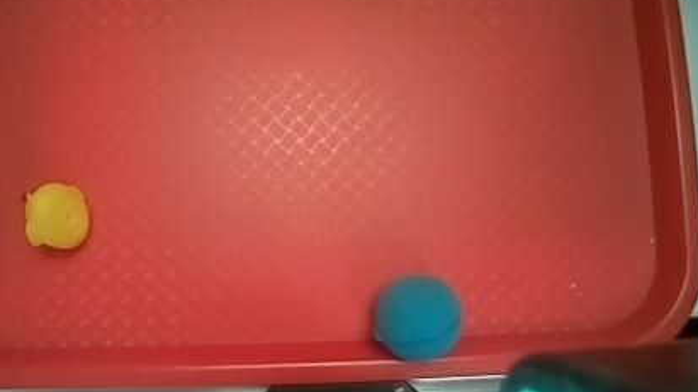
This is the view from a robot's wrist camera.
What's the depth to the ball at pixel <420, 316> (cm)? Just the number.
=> 26.0
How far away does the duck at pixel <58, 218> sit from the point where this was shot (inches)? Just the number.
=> 10.5
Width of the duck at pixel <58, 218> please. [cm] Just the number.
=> 2.9
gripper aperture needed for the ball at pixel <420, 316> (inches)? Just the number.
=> 1.6
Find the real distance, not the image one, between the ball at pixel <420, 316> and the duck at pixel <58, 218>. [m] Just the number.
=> 0.178
